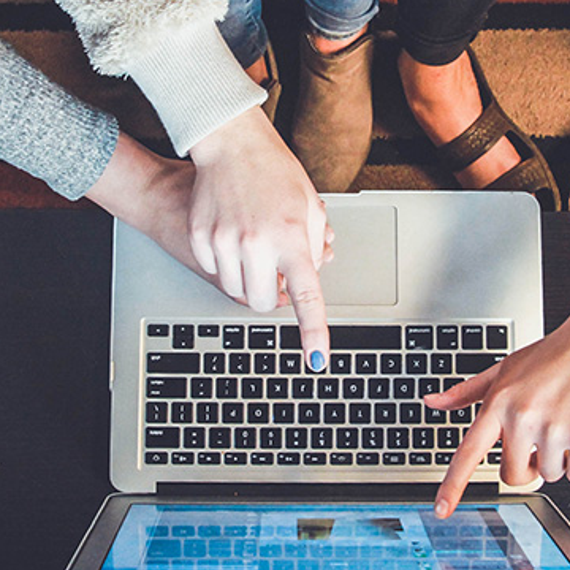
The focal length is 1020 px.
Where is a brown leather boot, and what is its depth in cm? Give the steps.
Position in the image: (334, 113)
Edge pixels: (328, 190), (339, 51)
Apparent span = √((339 - 328)² + (190 - 51)²) = 139 px
Physical span ≈ 15.0 cm
Distance = focal length · physical span / apparent span = 1020 · 15.0 / 139 = 110.1 cm
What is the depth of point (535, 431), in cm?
69.4
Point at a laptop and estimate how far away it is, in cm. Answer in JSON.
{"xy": [330, 434], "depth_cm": 75.6}
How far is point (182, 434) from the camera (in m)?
0.753
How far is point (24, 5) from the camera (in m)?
1.245
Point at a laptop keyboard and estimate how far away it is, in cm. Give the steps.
Position in the image: (307, 406)
Edge pixels: (146, 399), (507, 352)
Apparent span = √((507 - 146)² + (399 - 352)²) = 364 px
Physical span ≈ 26.9 cm
Distance = focal length · physical span / apparent span = 1020 · 26.9 / 364 = 75.4 cm
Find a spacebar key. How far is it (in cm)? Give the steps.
Position in the image: (350, 338)
Edge pixels: (281, 338), (401, 338)
Apparent span = 401 - 281 = 120 px
Physical span ≈ 9.0 cm
Distance = focal length · physical span / apparent span = 1020 · 9.0 / 120 = 76.5 cm
